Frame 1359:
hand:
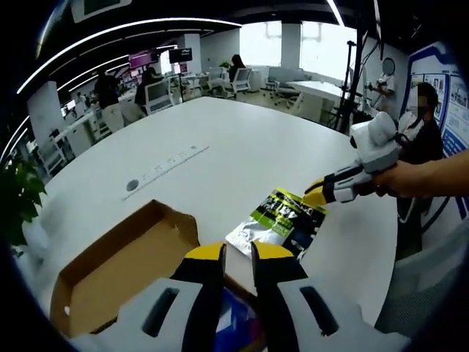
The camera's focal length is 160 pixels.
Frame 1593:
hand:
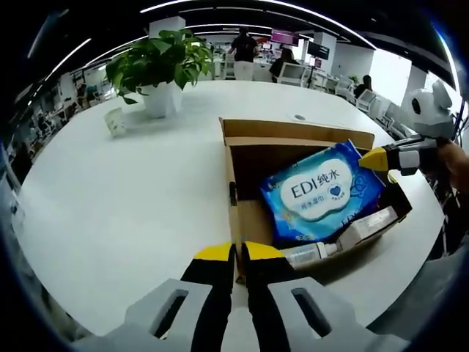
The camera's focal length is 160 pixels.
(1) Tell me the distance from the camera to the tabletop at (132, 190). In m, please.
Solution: approximately 0.24 meters
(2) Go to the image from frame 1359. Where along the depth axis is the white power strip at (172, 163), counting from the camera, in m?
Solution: approximately 0.40 meters
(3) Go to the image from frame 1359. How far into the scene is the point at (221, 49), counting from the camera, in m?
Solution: approximately 4.60 meters
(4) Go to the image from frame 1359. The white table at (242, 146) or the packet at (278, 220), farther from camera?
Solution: the white table
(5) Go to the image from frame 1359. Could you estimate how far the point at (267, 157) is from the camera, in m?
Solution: approximately 0.40 meters
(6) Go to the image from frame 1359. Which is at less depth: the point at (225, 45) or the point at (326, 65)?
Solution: the point at (326, 65)
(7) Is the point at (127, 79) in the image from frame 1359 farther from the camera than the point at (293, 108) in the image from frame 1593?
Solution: yes
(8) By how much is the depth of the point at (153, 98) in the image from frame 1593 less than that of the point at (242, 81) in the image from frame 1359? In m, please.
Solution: 2.54 meters
